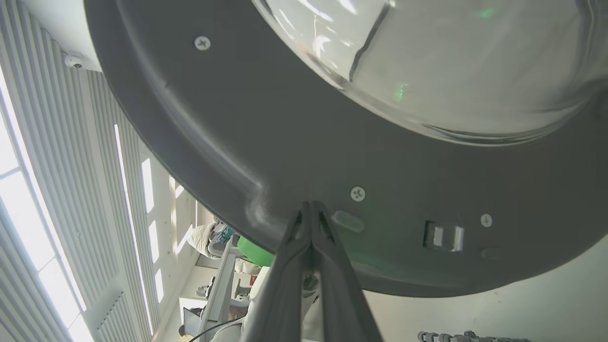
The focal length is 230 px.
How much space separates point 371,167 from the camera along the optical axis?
132mm

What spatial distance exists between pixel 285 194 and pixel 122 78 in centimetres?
10.4

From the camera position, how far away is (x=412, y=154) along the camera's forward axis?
0.14 metres

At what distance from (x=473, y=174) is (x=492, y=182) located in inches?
0.56

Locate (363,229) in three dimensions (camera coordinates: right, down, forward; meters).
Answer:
(0.032, 0.032, 0.124)

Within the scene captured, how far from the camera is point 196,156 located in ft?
0.40

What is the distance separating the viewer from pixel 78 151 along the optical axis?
6.560 feet

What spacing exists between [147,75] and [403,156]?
0.15 metres

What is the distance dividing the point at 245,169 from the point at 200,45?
7.7 centimetres

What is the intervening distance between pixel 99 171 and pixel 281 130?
9.535 ft

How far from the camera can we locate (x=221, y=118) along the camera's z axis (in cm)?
12.6

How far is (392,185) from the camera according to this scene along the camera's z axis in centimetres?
13.1

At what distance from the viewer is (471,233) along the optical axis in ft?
0.44

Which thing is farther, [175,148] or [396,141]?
[396,141]

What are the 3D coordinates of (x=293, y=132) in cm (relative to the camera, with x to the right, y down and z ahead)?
(-0.5, -2.1, 13.3)

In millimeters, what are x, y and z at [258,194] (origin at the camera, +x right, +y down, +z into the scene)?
(-23, 13, 125)

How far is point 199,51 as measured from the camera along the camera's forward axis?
132mm

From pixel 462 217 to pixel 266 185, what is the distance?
0.371 feet

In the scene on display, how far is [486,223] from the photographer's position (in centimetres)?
13.4
